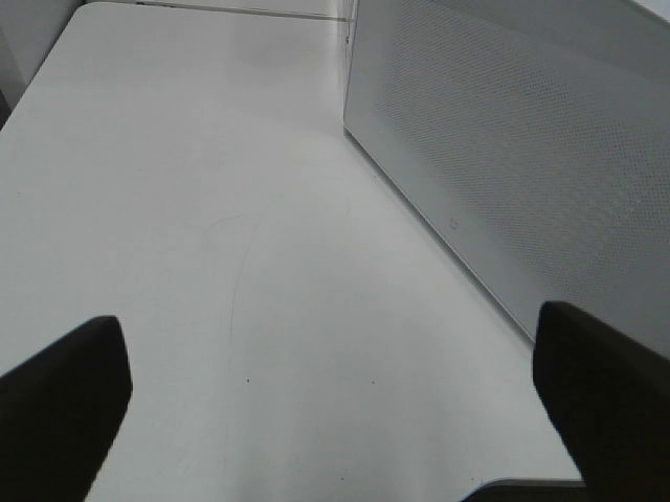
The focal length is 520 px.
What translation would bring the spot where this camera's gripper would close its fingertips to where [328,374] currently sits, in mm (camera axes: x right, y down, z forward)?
(-3, 74, 252)

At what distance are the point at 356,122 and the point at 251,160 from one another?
0.11 metres

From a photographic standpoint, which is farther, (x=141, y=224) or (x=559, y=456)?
(x=141, y=224)

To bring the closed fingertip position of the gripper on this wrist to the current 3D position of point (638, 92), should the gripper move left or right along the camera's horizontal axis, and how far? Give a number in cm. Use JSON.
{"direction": "right", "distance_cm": 15.1}

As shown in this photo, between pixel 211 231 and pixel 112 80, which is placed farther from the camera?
pixel 112 80

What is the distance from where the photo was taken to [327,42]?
662 millimetres

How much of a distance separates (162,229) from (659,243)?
0.37 meters

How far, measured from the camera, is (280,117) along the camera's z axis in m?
0.56

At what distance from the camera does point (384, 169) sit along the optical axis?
50.3cm

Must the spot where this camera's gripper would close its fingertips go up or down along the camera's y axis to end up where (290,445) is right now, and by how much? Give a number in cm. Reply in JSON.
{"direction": "down", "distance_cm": 11.0}

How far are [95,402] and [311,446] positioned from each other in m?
0.26

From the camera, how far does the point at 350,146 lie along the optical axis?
0.54m

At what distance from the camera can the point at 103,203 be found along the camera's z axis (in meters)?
0.47

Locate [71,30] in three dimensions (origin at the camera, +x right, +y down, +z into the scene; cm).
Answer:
(-32.7, -24.7, 65.3)

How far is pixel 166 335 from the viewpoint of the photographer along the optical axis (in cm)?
38.7

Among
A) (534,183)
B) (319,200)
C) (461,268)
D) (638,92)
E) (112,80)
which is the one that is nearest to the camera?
(638,92)

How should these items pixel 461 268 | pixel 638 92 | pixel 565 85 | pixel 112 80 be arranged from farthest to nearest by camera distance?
pixel 112 80 → pixel 461 268 → pixel 565 85 → pixel 638 92

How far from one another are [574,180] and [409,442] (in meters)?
0.20

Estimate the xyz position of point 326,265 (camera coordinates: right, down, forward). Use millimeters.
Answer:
(-6, 31, 436)

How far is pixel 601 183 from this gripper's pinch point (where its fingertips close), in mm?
237

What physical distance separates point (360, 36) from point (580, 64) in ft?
0.73

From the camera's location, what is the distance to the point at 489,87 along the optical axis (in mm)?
345

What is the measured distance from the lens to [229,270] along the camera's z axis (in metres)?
0.43

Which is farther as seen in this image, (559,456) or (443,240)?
(443,240)

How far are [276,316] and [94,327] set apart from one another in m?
0.30

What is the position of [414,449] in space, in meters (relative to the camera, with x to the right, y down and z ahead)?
(0.053, 0.146, 0.343)

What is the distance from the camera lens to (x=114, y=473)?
0.32 meters
